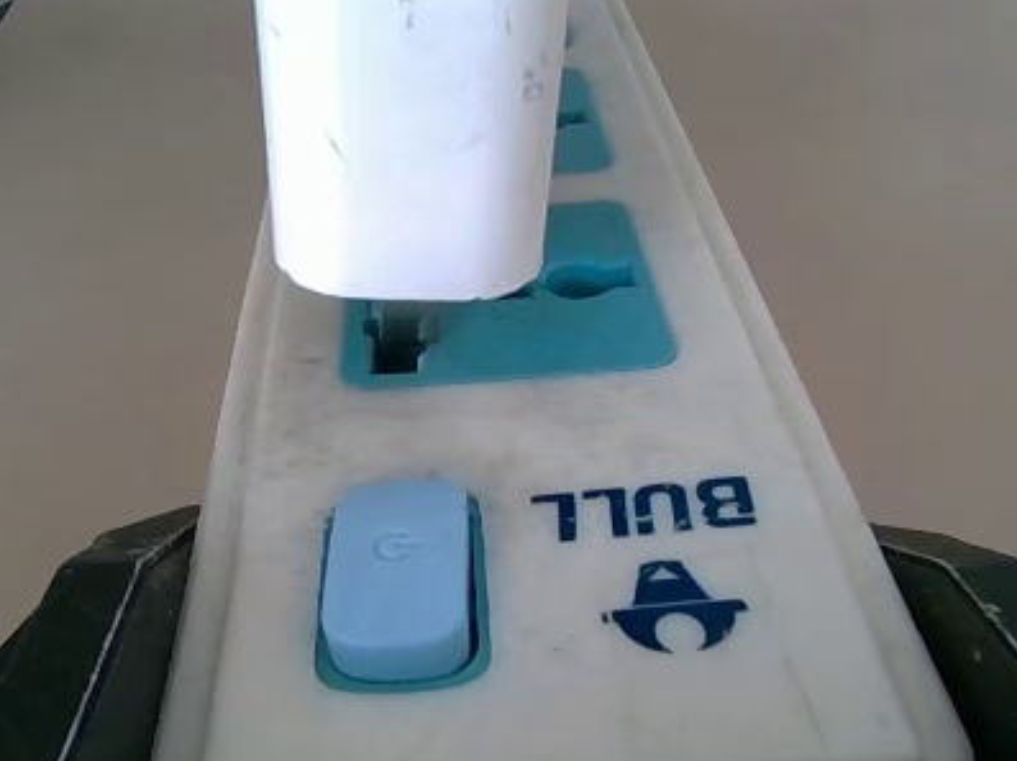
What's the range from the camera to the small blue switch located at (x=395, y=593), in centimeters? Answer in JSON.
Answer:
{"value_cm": 7}
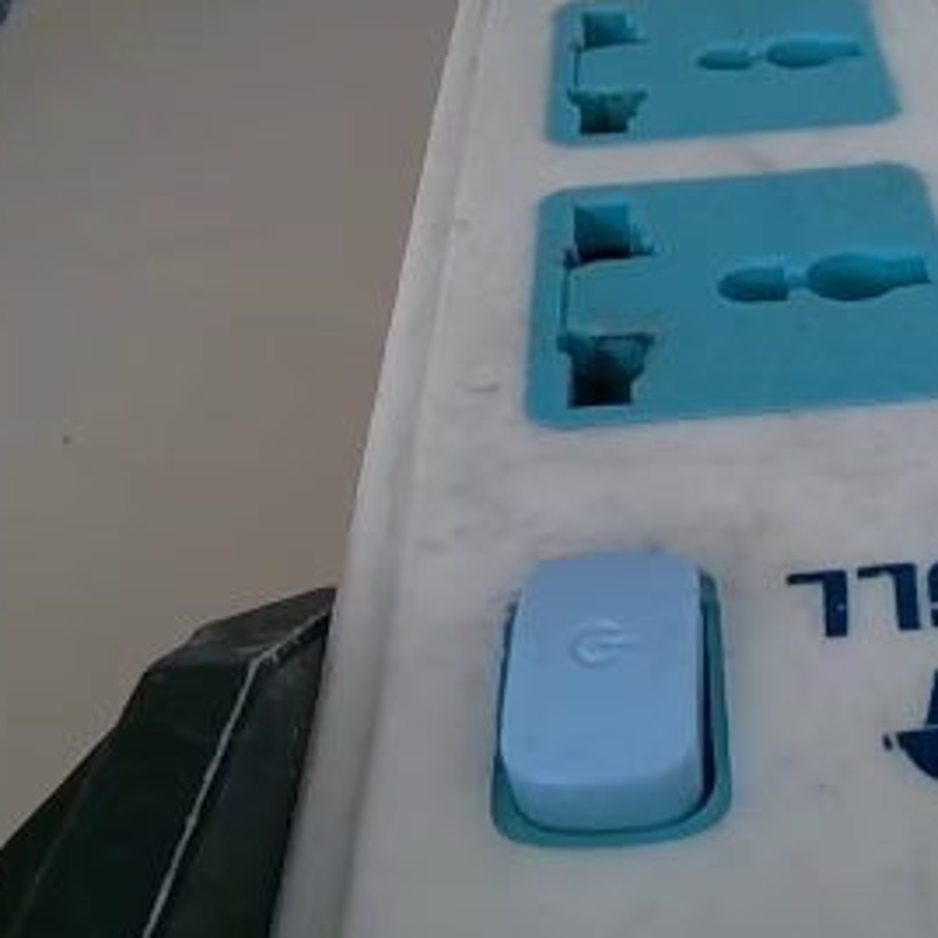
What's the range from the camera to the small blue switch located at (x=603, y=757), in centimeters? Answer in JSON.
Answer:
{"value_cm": 7}
